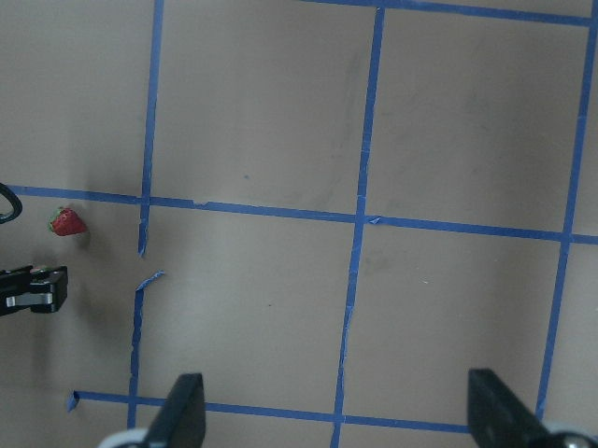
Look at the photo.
(1) I'd like the distance from the camera to pixel [192, 69].
Solution: ~47.7 centimeters.
(2) Which one is less deep in the scene, pixel [129, 189] or pixel [531, 421]?
Solution: Pixel [531, 421].
(3) how about pixel [207, 330], is it farther than 120 centimeters from the camera
(Y/N)
Solution: N.
(4) Need depth of pixel [580, 358] from the camera.
Solution: ~50.4 centimeters.
(5) Tell me the distance from the camera to pixel [261, 26].
Solution: ~47.3 centimeters.
(6) Find the depth of pixel [348, 285].
Solution: ~49.8 centimeters.
(7) What distance is there between pixel [207, 330] and pixel [261, 26]?
Solution: ~34.7 centimeters.
(8) How much distance lies between pixel [129, 189] and pixel [192, 69], point to point?
Solution: ~15.1 centimeters.
